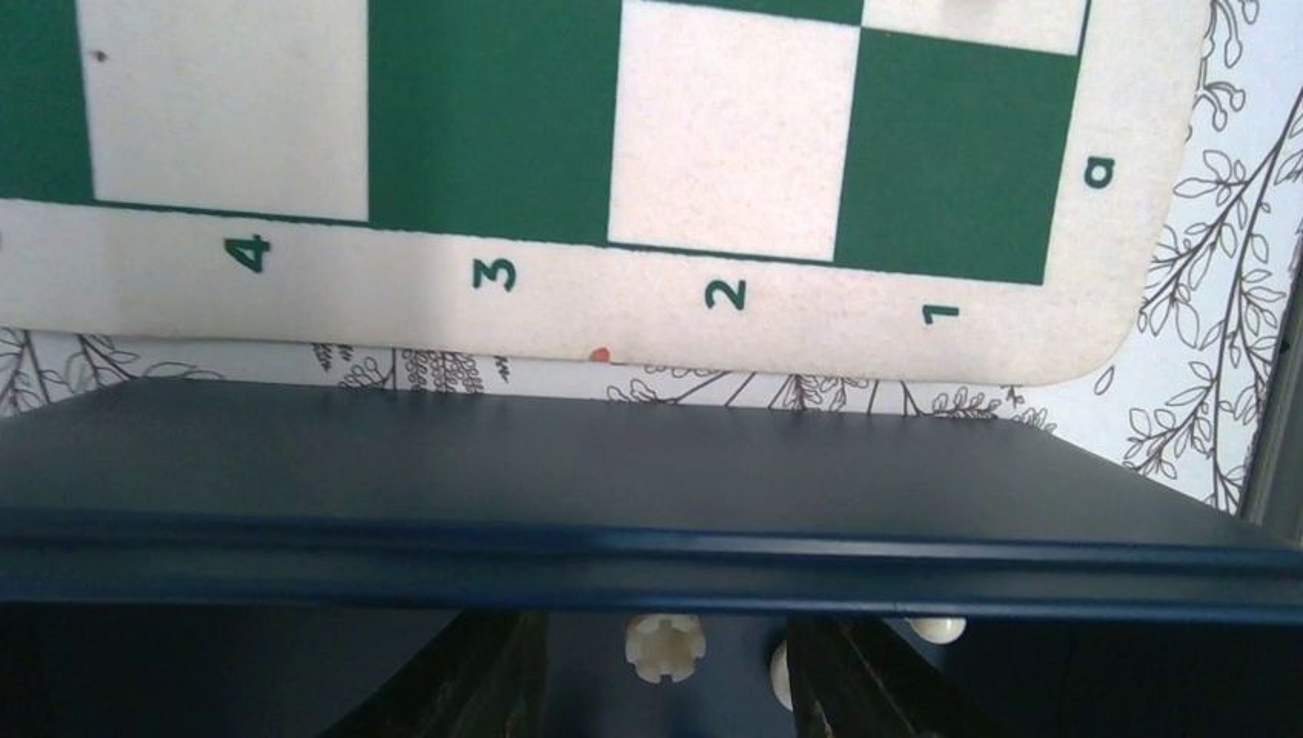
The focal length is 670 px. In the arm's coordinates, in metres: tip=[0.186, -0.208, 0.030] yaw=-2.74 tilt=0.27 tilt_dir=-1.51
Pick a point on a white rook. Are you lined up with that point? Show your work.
White rook: pixel (664, 646)
Where the gripper would land: (667, 607)
Error right in the picture ≈ 0.000 m
Error up in the picture ≈ -0.003 m
Picture right, in the arm's axes = (cos(yaw), sin(yaw)) = (cos(-2.74), sin(-2.74)) = (-0.920, -0.391)
Picture up, in the arm's axes = (-sin(yaw), cos(yaw)) = (0.391, -0.920)
Move = error right · picture right + error up · picture up = 0.000 · (-0.920, -0.391) + (-0.003) · (0.391, -0.920) = (-0.001, 0.003) m
Target = tip + move = (0.186, -0.208) + (-0.001, 0.003) = (0.185, -0.205) m
Length of the move = √((-0.001)² + 0.003²) = 0.003 m
Lined up (within 0.02 m)? 0.003 < 0.02, so yes
